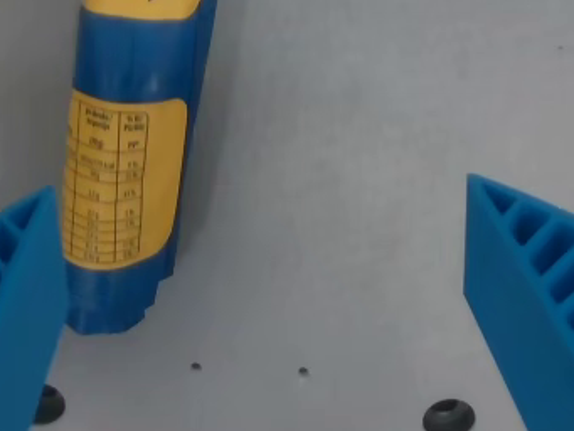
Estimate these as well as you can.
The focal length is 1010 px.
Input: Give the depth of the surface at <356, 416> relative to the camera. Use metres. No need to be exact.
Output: 0.35 metres
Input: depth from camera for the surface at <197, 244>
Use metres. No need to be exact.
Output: 0.32 metres
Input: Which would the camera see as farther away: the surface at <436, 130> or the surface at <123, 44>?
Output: the surface at <436, 130>
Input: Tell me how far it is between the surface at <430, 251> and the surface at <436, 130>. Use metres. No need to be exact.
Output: 0.04 metres
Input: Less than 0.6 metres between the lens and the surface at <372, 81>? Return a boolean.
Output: true
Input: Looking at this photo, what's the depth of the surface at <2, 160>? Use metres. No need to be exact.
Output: 0.30 metres
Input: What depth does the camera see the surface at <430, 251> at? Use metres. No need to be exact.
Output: 0.32 metres
